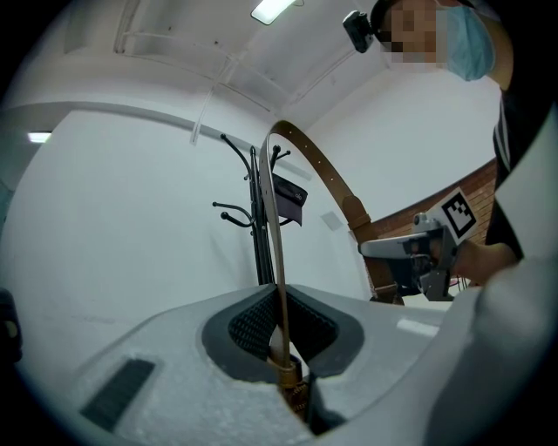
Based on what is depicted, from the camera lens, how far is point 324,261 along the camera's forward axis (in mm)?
1089

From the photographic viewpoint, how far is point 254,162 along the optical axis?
0.514m

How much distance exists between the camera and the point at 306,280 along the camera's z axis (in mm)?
865

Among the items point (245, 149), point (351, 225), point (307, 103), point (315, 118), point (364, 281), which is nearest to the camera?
point (351, 225)

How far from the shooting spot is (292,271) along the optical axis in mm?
816

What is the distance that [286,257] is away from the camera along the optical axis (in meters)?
0.826

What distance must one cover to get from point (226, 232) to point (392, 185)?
146.8 centimetres

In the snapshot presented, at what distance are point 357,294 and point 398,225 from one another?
80.0cm

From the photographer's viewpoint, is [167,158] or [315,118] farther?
[315,118]

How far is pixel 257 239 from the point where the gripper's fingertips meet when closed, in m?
0.310

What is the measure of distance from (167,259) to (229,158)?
28.33 inches

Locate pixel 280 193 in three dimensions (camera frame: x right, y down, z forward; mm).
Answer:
(3, -89, 409)

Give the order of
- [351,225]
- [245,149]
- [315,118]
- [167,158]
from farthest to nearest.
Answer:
1. [315,118]
2. [245,149]
3. [167,158]
4. [351,225]

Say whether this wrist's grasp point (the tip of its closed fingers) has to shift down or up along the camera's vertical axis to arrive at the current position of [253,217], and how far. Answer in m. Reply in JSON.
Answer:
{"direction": "up", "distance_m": 0.068}

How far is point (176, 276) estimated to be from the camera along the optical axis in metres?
0.418

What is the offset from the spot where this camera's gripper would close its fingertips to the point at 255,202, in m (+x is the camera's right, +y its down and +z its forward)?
(-0.086, -0.118, 0.318)

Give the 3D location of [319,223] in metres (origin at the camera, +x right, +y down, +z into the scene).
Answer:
(0.395, 0.015, 1.263)

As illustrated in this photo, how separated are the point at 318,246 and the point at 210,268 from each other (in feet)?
2.854

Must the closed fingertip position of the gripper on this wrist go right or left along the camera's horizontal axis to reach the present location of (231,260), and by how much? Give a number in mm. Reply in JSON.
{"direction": "left", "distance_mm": 237}

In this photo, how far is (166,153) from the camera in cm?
53.1

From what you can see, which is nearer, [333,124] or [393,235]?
[393,235]

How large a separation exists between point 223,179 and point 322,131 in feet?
5.676

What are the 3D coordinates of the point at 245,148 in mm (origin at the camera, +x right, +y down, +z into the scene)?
(-274, -594, 964)

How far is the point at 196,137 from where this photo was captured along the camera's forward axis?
675mm

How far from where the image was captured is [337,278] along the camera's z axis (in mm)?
1134

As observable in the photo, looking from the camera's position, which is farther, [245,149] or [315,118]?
[315,118]

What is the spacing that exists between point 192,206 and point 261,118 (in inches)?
52.59
